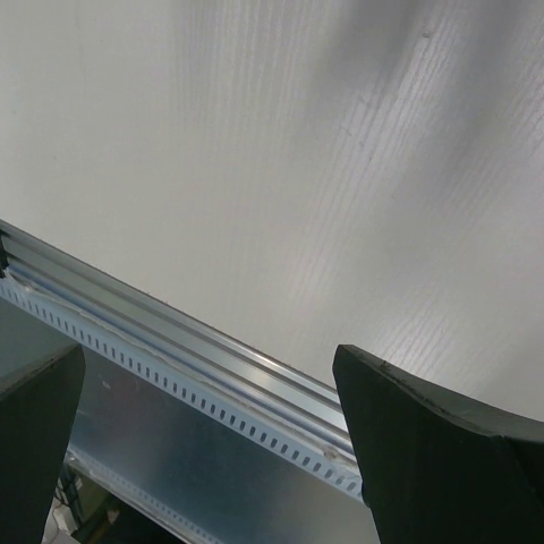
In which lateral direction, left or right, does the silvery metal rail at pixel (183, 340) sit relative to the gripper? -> left
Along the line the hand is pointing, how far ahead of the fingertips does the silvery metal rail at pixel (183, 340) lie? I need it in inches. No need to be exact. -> 5 inches
